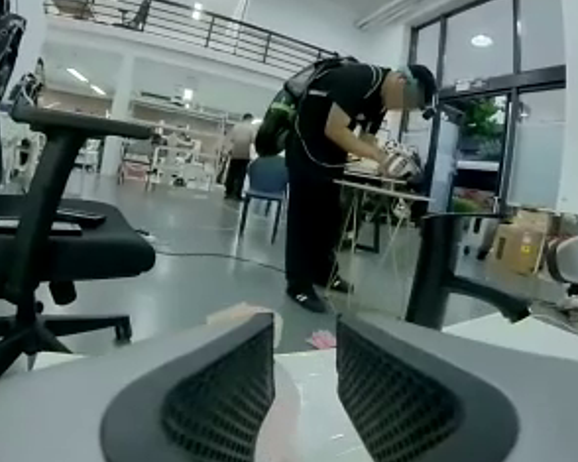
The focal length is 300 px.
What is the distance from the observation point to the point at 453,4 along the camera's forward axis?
3.902 m

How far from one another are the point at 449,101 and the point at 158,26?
532.6 cm

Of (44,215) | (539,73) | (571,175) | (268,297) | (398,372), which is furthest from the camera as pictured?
(539,73)

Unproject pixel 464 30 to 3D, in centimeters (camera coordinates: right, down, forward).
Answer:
(315.9, -346.7, 400.0)

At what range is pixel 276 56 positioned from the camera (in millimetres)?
4991

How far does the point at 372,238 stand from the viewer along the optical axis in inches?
114.88

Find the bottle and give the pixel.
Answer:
[280, 423]

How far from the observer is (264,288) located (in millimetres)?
1655

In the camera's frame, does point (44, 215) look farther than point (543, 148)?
No

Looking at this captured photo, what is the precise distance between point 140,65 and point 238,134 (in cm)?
215.5

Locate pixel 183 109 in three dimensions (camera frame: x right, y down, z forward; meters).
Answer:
(-1.894, -2.112, 4.805)

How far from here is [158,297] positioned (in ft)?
4.299

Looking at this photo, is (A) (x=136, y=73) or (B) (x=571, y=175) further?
(A) (x=136, y=73)

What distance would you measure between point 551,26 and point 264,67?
474.9 cm

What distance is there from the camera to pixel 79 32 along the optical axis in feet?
12.028

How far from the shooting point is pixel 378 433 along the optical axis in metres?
0.082

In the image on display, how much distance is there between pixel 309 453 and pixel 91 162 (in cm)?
531.7

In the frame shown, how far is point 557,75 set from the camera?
2733 mm
